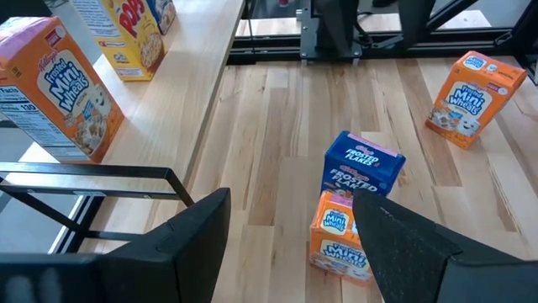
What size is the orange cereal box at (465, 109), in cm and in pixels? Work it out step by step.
Actual size ≈ 12.8 cm
Edges: (448, 139), (495, 60)
Size in pixels = √((495 - 448)² + (139 - 60)²) = 92 px
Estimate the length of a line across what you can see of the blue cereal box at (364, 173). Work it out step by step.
Actual size ≈ 7.3 cm
Edges: (325, 157), (392, 185)
Size in pixels = √((392 - 325)² + (185 - 157)²) = 73 px
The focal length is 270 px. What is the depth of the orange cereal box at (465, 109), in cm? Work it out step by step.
Distance = focal length · actual size / size in pixels = 270 · 12.8 / 92 = 37.6 cm
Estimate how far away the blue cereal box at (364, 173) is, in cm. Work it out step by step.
Distance = focal length · actual size / size in pixels = 270 · 7.3 / 73 = 27.0 cm
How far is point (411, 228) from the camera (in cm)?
7.1
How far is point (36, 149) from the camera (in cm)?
30.2
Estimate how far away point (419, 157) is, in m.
0.422
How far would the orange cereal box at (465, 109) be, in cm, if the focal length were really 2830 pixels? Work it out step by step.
Distance = focal length · actual size / size in pixels = 2830 · 12.8 / 92 = 393.7 cm
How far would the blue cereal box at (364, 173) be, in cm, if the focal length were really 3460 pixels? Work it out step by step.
Distance = focal length · actual size / size in pixels = 3460 · 7.3 / 73 = 346.0 cm
